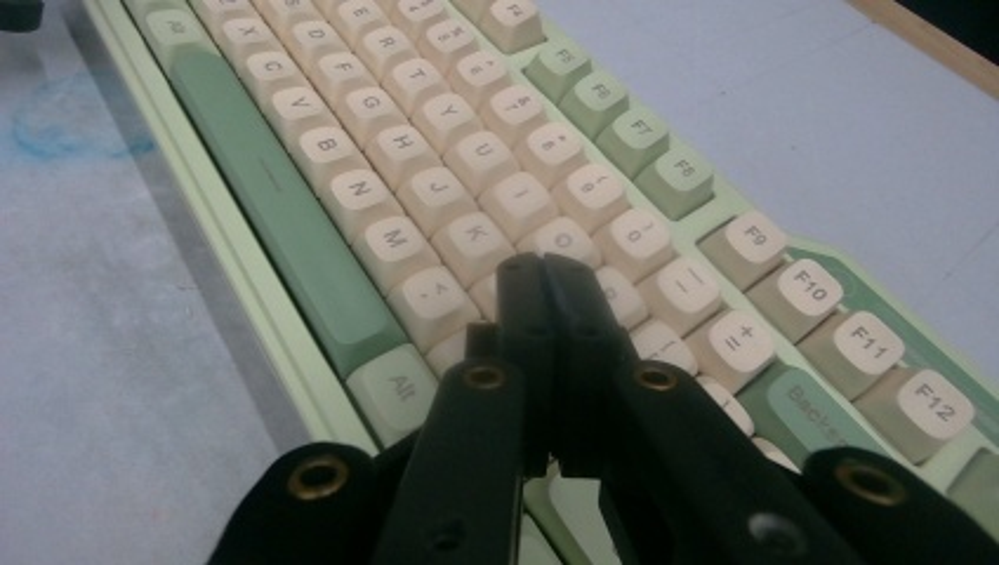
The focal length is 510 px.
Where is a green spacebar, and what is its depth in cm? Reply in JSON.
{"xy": [342, 304], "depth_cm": 12.2}
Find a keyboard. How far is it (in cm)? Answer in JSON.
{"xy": [404, 140], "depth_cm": 15.0}
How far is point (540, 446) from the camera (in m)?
0.08
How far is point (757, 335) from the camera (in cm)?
12.7
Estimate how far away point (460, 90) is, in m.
0.17
